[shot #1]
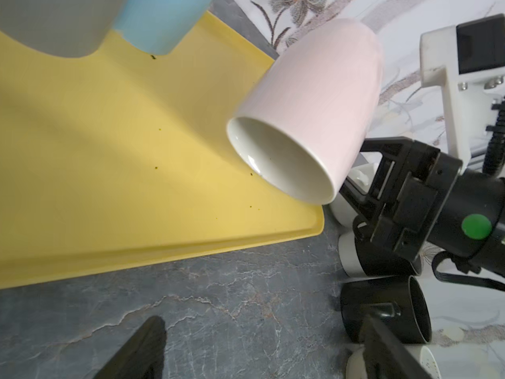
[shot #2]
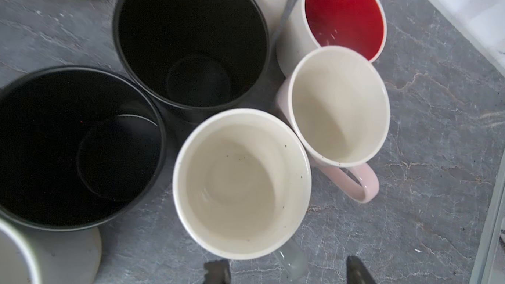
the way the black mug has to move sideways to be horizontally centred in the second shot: right.
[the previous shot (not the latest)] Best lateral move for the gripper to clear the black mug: left.
